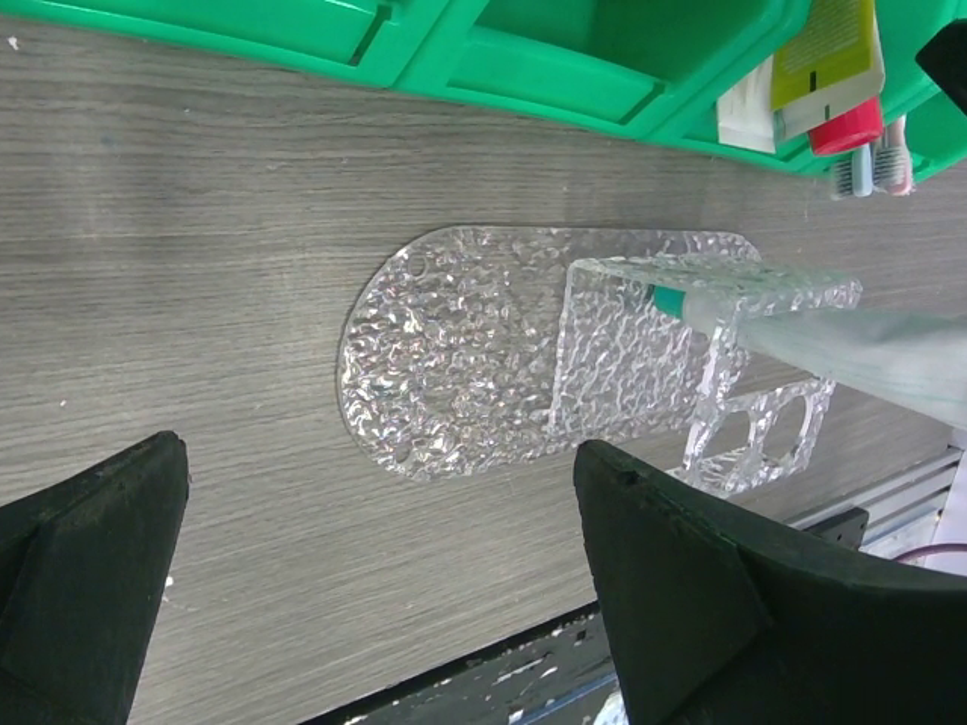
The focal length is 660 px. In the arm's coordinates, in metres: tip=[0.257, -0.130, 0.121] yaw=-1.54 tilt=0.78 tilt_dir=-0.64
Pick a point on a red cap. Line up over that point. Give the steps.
Red cap: at (849, 129)
Going straight down, the gripper lands at: (228, 343)
Offset right in the picture ≈ 0.252 m
Offset up in the picture ≈ 0.077 m
Picture right, in the arm's axes = (cos(yaw), sin(yaw)) = (cos(-1.54), sin(-1.54)) = (0.031, -1.000)
Picture up, in the arm's axes = (-sin(yaw), cos(yaw)) = (1.000, 0.031)
Move = offset right × picture right + offset up × picture up = 0.252 × (0.031, -1.000) + 0.077 × (1.000, 0.031) = (0.085, -0.250) m
New position = tip + move = (0.257, -0.130) + (0.085, -0.250) = (0.342, -0.380) m
Length of the move = √(0.085² + (-0.250)²) = 0.264 m
Lined up already (within 0.02 m)? 0.264 ≥ 0.02, so no
